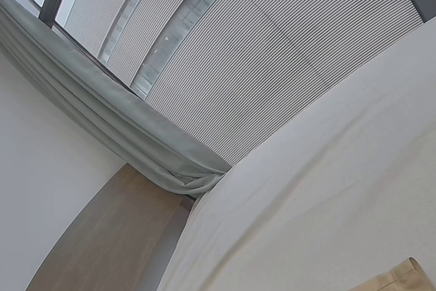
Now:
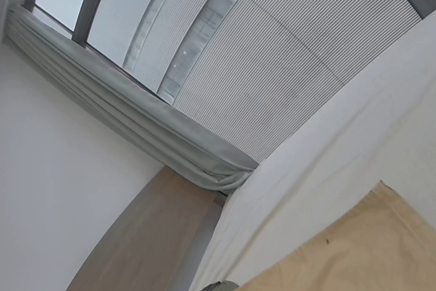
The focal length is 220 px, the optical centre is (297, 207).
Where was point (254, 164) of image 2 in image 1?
[226, 166]
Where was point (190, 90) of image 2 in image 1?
[166, 80]
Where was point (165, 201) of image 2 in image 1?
[125, 205]
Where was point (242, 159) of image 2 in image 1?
[212, 160]
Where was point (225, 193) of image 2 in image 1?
[193, 197]
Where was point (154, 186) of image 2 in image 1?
[113, 188]
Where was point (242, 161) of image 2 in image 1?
[211, 162]
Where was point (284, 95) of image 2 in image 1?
[264, 93]
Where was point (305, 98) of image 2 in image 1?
[287, 98]
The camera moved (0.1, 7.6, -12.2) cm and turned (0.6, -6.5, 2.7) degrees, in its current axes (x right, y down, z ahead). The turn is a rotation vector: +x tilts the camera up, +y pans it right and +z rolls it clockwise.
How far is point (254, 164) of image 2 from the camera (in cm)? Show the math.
Same point in image 1: (226, 166)
Lens distortion: small
With the camera's turn undone = (226, 166) rotated by (-0.6, 6.5, -2.7) degrees = (251, 172)
Disparity in y = 172 − 164 = 8 px, too small to triangulate
Depth ≈ 138.5 cm
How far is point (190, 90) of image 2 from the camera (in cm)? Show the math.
Same point in image 1: (166, 80)
Lens distortion: too large to triangulate
Depth ≈ 115.1 cm
